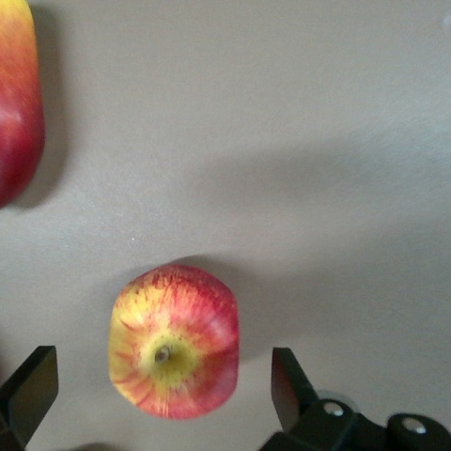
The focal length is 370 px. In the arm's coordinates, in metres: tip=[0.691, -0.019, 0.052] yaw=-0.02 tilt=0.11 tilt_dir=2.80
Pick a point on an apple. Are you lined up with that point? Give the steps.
Apple: pixel (173, 341)
Going straight down, the gripper lands at: (164, 367)
Gap right in the image ≈ 0.005 m
Gap up in the image ≈ 0.013 m
Image right, in the arm's axes = (cos(yaw), sin(yaw)) = (cos(-0.02), sin(-0.02)) = (1.000, -0.020)
Image up, in the arm's axes = (-sin(yaw), cos(yaw)) = (0.020, 1.000)
Move = gap right × image right + gap up × image up = 0.005 × (1.000, -0.020) + 0.013 × (0.020, 1.000) = (0.005, 0.013) m
Goal = tip + move = (0.691, -0.019) + (0.005, 0.013) = (0.696, -0.006) m
Distance to move = √(0.005² + 0.013²) = 0.014 m
Lined up (within 0.02 m)? 0.014 < 0.02, so yes
